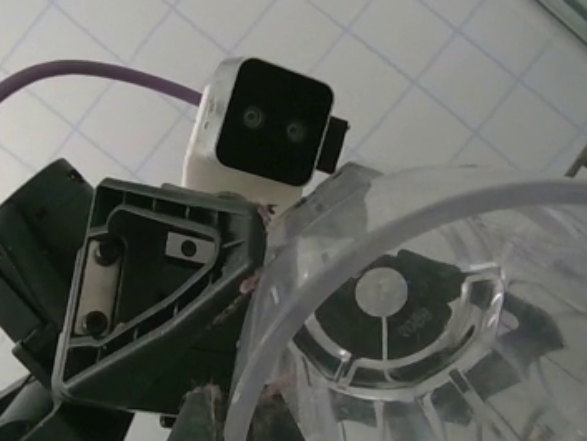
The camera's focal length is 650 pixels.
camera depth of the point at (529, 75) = 27.0in
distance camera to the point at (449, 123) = 27.0in
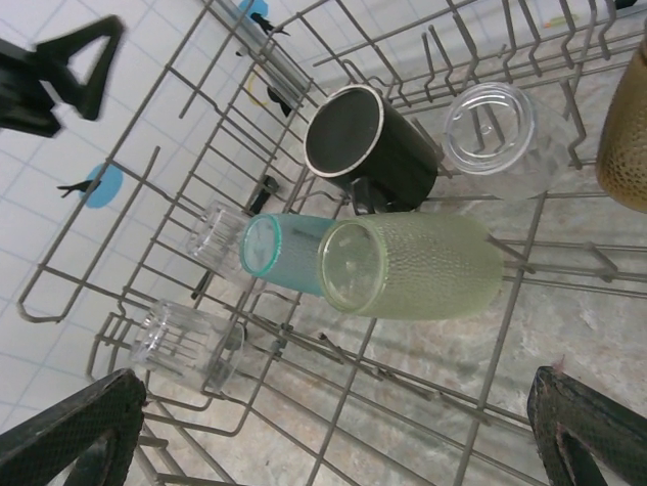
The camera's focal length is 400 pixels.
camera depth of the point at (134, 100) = 26.2in
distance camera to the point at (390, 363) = 13.7in
